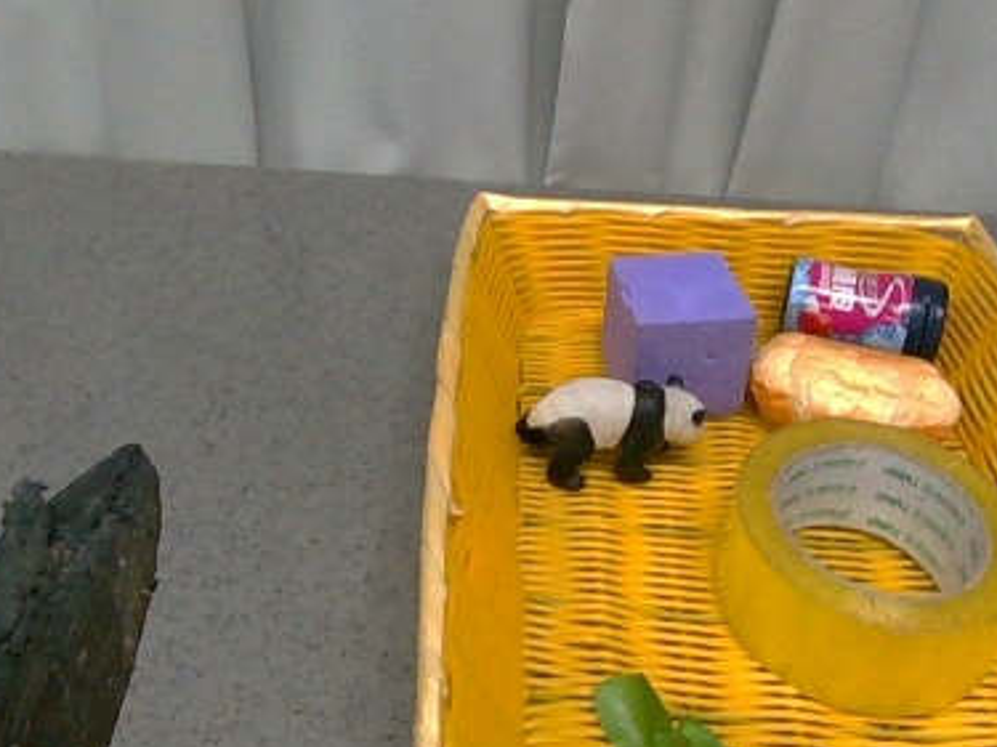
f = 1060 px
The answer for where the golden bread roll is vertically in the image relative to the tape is up.
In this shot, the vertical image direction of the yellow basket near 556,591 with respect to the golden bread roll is down.
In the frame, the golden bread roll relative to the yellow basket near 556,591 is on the right.
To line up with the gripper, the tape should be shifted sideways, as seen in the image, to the left.
